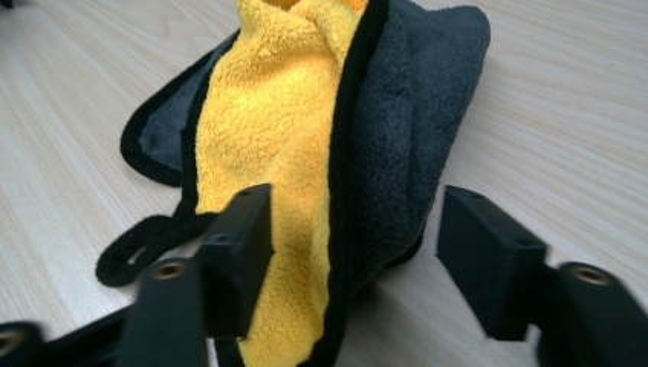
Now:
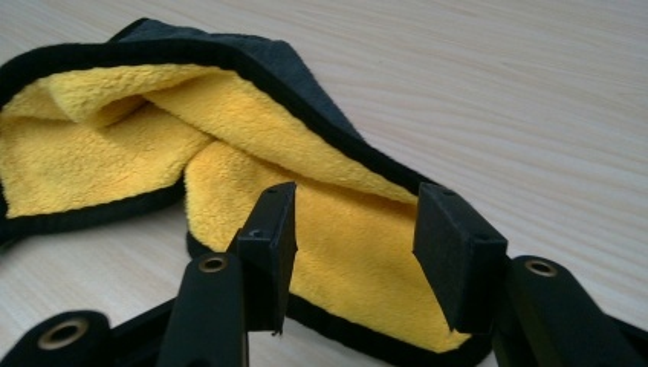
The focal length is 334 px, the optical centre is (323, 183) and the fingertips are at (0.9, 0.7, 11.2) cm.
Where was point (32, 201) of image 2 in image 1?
[220, 197]
